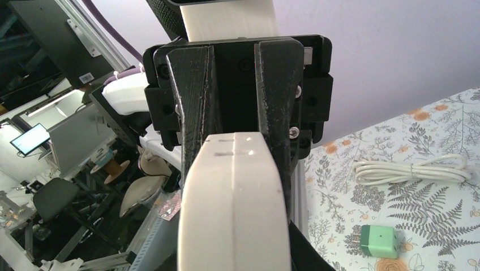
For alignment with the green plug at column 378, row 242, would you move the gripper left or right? right
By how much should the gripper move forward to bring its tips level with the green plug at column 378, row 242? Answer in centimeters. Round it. 19 centimeters
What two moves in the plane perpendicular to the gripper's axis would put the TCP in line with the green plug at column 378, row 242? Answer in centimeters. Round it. 20 centimeters to the right, 22 centimeters down
